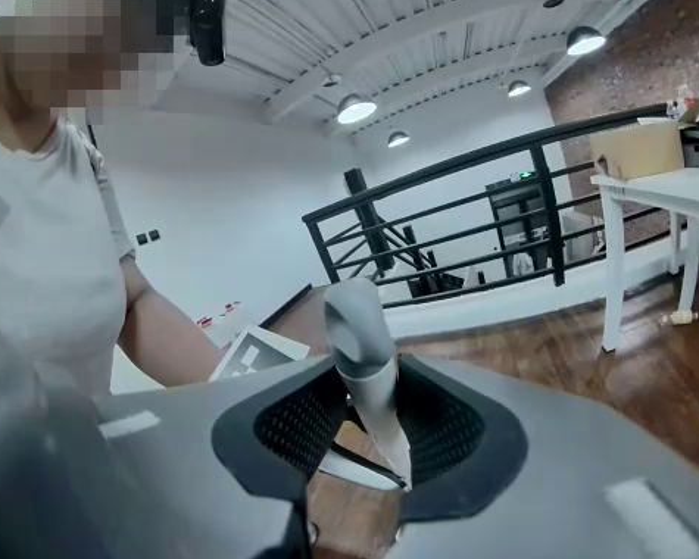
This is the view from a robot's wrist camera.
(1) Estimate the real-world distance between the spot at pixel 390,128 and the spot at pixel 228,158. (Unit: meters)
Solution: 4.600 meters.
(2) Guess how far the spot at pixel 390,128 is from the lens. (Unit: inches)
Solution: 200.3 inches.
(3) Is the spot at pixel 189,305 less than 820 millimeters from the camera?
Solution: No.
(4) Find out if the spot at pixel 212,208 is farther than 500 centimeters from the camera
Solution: No.
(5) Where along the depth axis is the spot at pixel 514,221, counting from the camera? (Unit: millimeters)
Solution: 970 millimeters.
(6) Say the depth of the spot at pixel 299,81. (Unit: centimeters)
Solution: 241.0 centimeters.
